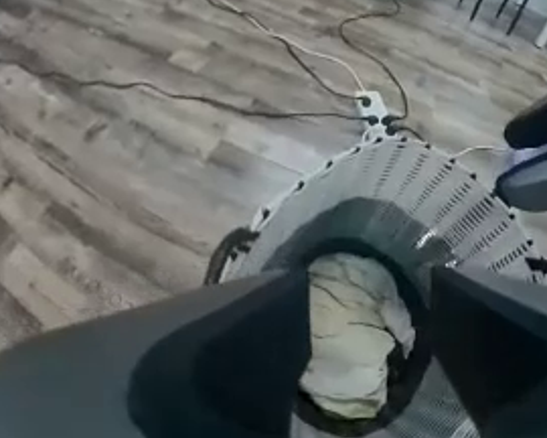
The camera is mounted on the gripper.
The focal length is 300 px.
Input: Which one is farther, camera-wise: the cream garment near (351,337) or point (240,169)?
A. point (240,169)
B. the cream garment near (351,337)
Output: A
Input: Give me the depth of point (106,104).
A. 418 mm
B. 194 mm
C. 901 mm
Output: C
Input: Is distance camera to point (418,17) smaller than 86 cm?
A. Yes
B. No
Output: B
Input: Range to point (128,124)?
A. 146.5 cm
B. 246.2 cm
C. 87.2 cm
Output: C
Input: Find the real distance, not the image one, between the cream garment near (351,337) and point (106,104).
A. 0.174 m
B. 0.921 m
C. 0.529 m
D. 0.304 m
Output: B
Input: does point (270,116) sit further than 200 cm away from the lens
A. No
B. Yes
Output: A
